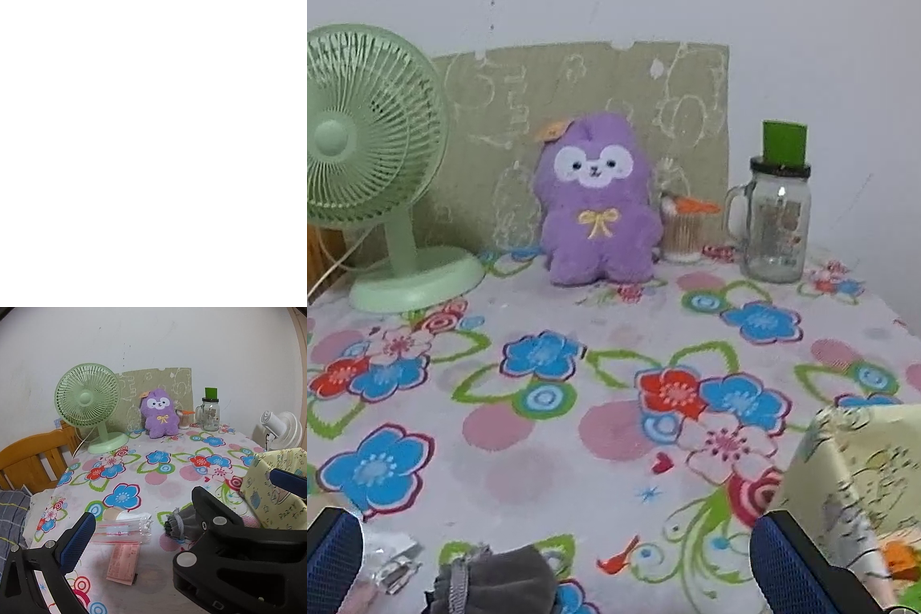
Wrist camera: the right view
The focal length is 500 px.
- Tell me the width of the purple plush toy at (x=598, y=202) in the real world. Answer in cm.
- 13.3 centimeters or so.
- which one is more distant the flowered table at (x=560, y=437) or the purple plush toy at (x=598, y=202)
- The purple plush toy lies farther out.
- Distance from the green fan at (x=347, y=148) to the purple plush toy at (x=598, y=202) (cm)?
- 27.3 centimeters or so.
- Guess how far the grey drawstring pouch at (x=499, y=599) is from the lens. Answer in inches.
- The depth is 7.9 inches.
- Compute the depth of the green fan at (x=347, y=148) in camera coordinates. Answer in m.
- Maybe 0.399 meters.
